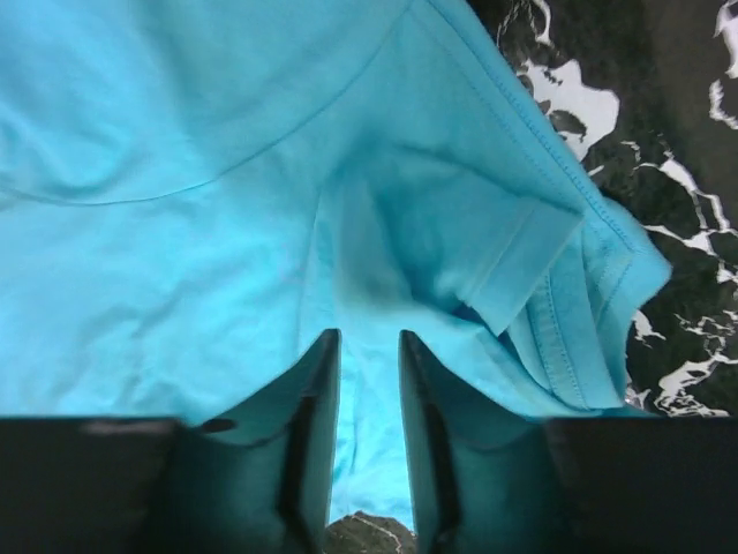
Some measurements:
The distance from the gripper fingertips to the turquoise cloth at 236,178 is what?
I estimate 9.0 centimeters.
